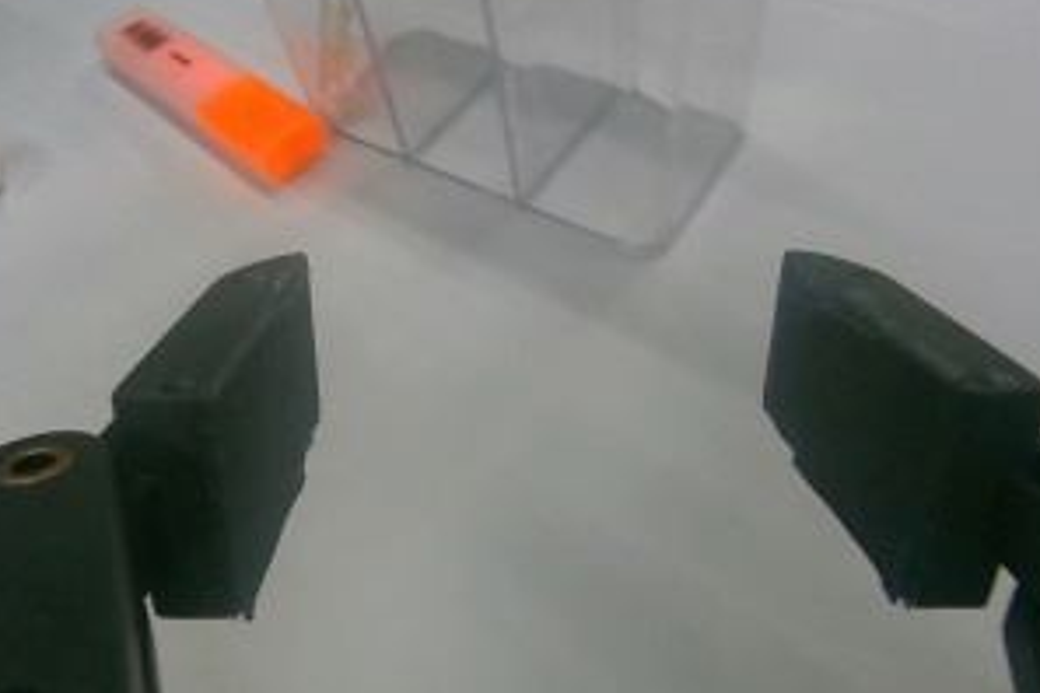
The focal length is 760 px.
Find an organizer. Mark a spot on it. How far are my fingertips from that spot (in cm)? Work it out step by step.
Where the fingertips would meet: at (549, 355), depth ≈ 11.2 cm
Organizer: at (520, 26), depth ≈ 16.4 cm
Forward = object depth - fingertip depth = 16.4 - 11.2 = 5.2 cm
Right of the fingertips ≈ -0.2 cm
Down from the fingertips ≈ -6.8 cm
Straight-line distance = sqrt(forward^2 + right^2 + down^2) = sqrt(5.2^2 + (-0.2)^2 + (-6.8)^2) = 8.6 cm
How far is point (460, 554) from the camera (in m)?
0.161
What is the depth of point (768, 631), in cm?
14.4
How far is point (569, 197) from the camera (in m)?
0.201
